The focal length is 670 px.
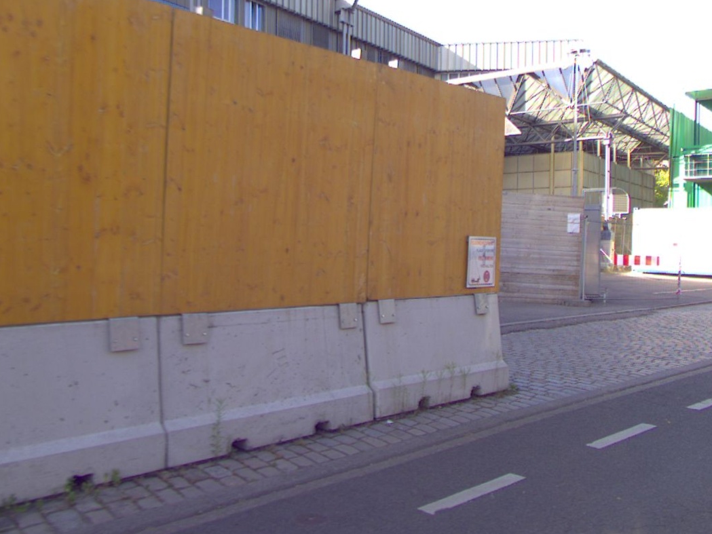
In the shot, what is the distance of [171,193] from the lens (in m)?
4.53

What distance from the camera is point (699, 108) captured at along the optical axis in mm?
34243

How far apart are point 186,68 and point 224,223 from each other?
1083mm

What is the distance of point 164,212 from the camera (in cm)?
449

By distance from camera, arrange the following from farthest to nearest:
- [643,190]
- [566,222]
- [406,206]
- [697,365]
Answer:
[643,190] → [566,222] → [697,365] → [406,206]

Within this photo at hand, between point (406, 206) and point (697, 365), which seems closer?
point (406, 206)

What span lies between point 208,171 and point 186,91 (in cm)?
56

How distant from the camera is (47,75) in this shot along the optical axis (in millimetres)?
3872

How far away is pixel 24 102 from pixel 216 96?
4.35ft

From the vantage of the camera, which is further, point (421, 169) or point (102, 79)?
point (421, 169)

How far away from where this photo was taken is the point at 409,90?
6129 mm

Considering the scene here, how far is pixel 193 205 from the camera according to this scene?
4655 millimetres

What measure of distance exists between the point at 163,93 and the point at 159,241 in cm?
95

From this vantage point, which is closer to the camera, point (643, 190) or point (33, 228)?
point (33, 228)

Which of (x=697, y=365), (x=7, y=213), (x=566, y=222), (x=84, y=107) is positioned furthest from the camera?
(x=566, y=222)

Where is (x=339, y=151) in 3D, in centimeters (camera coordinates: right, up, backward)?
(-14, 93, -559)

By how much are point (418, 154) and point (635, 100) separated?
32.0 m

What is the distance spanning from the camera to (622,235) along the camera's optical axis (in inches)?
1356

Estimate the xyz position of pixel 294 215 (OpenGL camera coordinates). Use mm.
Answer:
(-494, 395, -5329)

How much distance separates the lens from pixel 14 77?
12.3 ft

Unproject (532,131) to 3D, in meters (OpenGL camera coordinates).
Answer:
(10.46, 7.82, -40.78)

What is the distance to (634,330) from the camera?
40.2ft

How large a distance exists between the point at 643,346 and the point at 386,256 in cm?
603
